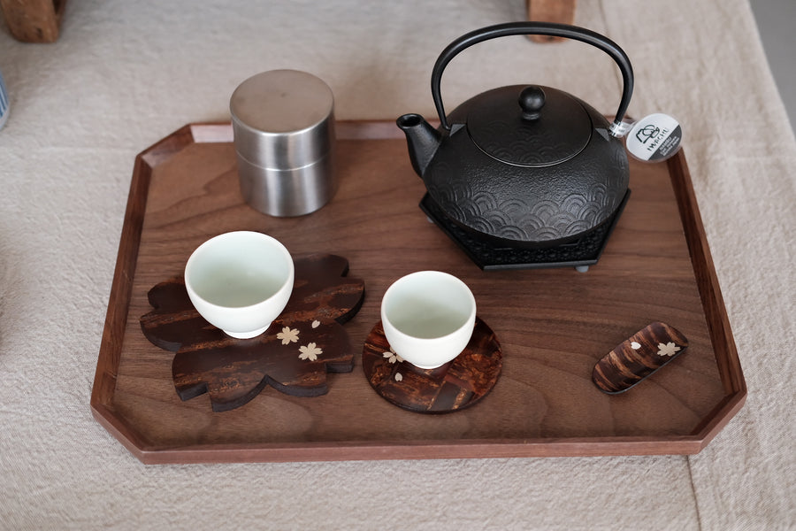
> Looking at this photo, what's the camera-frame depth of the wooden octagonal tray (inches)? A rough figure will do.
36 inches
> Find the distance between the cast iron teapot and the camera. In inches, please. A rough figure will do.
32 inches
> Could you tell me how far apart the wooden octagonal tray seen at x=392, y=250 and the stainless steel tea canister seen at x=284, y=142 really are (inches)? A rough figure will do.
4 inches
